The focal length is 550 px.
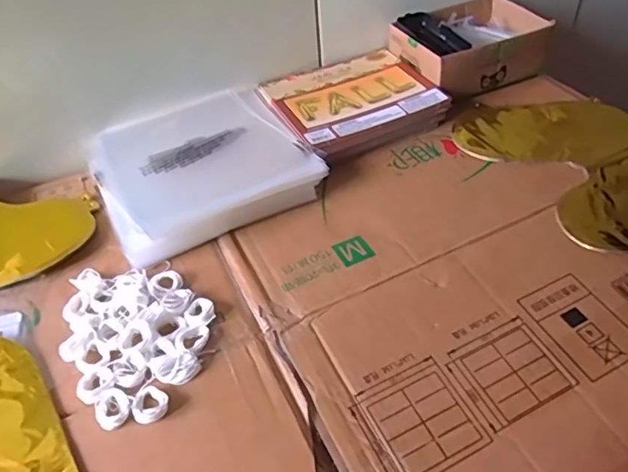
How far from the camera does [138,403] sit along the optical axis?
43.9 centimetres

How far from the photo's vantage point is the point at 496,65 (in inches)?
28.16

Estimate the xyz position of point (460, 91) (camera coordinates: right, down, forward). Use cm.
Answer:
(19.8, -19.5, 72.9)

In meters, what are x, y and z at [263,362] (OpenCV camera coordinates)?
(-0.042, 0.106, 0.468)

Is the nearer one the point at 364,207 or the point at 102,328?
the point at 102,328

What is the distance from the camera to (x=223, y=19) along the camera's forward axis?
2.467ft

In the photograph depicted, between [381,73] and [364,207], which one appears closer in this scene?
[364,207]

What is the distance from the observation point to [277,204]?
593 mm

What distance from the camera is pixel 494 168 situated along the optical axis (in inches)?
24.67

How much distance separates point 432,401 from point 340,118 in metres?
0.36

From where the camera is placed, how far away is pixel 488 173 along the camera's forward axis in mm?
621

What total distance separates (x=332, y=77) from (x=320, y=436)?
19.26 inches

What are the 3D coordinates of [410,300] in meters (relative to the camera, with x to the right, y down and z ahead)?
(0.088, 0.059, 0.501)

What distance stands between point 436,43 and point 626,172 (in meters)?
0.30

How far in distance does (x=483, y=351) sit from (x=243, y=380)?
0.20 metres

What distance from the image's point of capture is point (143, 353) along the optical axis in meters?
0.47

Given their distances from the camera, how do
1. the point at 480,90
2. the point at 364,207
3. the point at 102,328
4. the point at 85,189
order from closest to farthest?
1. the point at 102,328
2. the point at 364,207
3. the point at 85,189
4. the point at 480,90

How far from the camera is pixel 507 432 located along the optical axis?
16.36 inches

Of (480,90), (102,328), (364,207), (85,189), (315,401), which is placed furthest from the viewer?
(480,90)

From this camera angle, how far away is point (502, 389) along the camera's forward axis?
439mm

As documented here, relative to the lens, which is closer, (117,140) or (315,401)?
(315,401)

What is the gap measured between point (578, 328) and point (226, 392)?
0.30 m

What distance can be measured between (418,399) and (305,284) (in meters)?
0.15
